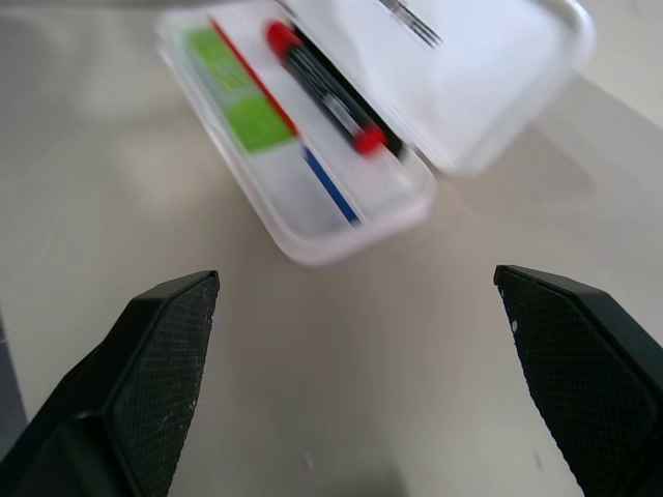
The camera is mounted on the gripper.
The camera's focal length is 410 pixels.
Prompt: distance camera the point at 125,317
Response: 0.069 m

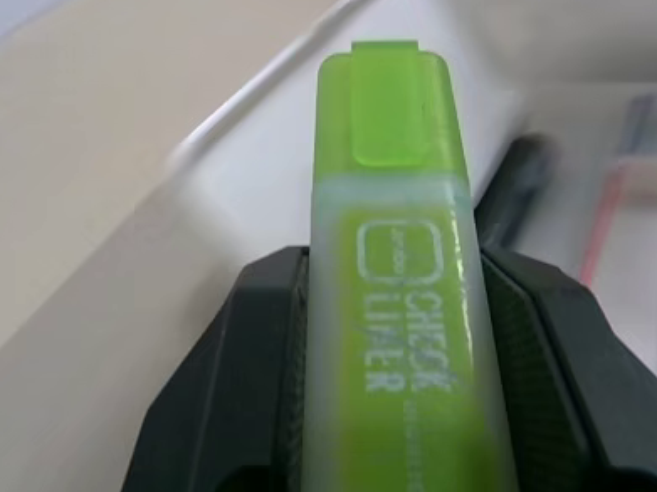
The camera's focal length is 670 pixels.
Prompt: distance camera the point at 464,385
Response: 0.074 m

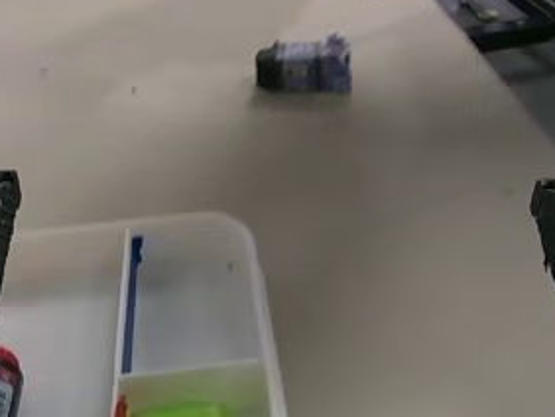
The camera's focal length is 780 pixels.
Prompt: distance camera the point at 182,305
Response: 0.234 m

